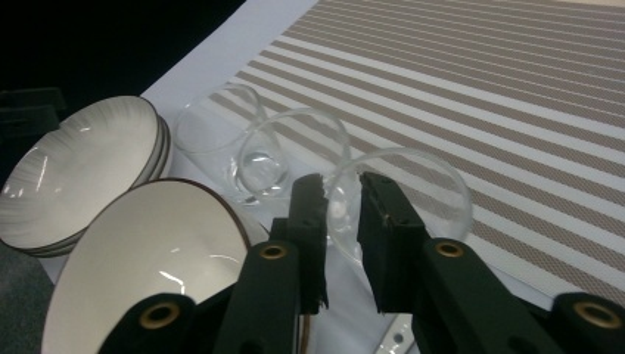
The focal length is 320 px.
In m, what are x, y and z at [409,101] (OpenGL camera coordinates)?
(0.095, 0.075, -0.313)

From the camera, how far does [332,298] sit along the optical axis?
22.8 centimetres

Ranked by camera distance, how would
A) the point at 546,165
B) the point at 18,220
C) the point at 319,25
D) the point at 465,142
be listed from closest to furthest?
the point at 546,165, the point at 465,142, the point at 18,220, the point at 319,25

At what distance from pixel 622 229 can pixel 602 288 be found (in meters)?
0.04

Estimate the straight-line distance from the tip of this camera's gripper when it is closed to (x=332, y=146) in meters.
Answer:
0.20

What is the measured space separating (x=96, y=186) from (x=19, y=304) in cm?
118.4

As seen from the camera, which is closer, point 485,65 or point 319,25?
point 485,65

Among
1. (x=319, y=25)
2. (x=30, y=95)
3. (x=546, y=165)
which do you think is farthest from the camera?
(x=319, y=25)

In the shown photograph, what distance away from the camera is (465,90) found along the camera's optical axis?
0.30 metres

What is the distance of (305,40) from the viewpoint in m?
0.42

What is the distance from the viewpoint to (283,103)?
359 mm

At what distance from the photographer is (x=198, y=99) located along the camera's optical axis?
1.333ft

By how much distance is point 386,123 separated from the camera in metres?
0.30

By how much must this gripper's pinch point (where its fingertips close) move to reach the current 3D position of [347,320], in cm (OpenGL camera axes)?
(1.5, -9.1, -10.5)

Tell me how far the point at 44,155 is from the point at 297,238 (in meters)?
0.41

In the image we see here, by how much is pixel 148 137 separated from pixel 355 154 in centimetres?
22.9

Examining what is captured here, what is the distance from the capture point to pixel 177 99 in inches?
16.58

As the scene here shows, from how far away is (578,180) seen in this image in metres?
0.23

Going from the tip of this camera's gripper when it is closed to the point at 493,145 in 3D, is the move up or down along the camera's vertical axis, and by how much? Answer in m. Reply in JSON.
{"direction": "up", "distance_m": 0.033}

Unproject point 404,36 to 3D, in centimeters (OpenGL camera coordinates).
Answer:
(10.7, 16.4, -37.0)

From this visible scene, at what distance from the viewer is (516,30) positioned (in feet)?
1.08

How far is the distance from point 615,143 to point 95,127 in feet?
1.64

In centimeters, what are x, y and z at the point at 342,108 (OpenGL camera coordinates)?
(3.1, 7.2, -33.1)

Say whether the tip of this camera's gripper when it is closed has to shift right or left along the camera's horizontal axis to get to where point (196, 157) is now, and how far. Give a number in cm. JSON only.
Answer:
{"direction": "left", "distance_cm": 13.3}

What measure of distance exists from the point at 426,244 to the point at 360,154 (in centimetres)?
22.5

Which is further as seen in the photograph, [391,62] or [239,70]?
[239,70]

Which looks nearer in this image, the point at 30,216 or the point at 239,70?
the point at 30,216
